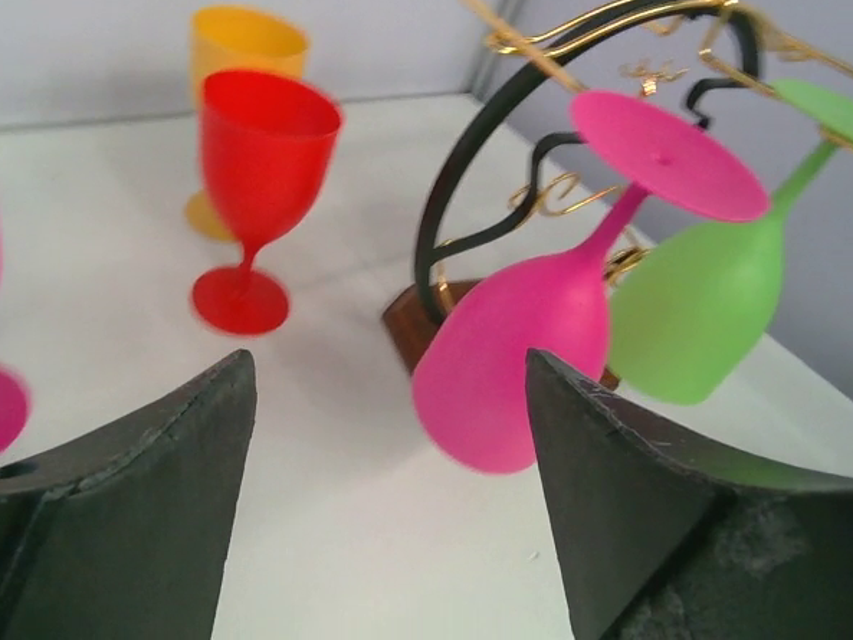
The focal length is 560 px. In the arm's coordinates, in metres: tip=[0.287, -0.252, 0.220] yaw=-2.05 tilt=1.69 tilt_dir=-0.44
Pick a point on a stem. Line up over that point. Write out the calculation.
Stem: pixel (786, 194)
Spot straight below the gripper: (273, 618)
Gap right in the image ≈ 0.200 m
Gap up in the image ≈ 0.142 m
Image right, in the arm's axes = (cos(yaw), sin(yaw)) = (cos(-2.05), sin(-2.05)) = (-0.461, -0.887)
Image up, in the arm's axes = (-sin(yaw), cos(yaw)) = (0.887, -0.461)
Move = gap right × image right + gap up × image up = 0.200 × (-0.461, -0.887) + 0.142 × (0.887, -0.461) = (0.034, -0.243) m
New position = tip + move = (0.287, -0.252) + (0.034, -0.243) = (0.321, -0.495) m
Length of the move = √(0.034² + (-0.243)²) = 0.245 m
Lined up before moving (within 0.02 m)? 0.245 ≥ 0.02, so no
